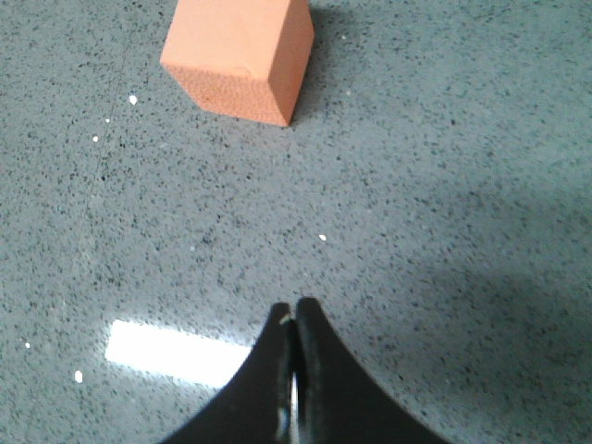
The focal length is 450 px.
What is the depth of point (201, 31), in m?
0.233
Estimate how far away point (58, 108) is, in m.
0.311
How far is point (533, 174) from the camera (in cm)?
24.8
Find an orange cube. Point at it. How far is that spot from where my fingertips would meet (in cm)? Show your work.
Where the fingertips would meet: pixel (304, 336), depth: about 11.7 cm
Orange cube: pixel (237, 55), depth: about 22.6 cm
Ahead = object depth - fingertip depth = 22.6 - 11.7 = 10.9 cm
Right of the fingertips: about -3.1 cm
Down from the fingertips: about -10.9 cm
Total distance = sqrt(ahead^2 + right^2 + down^2) = sqrt(10.9^2 + (-3.1)^2 + (-10.9)^2) = 15.7 cm
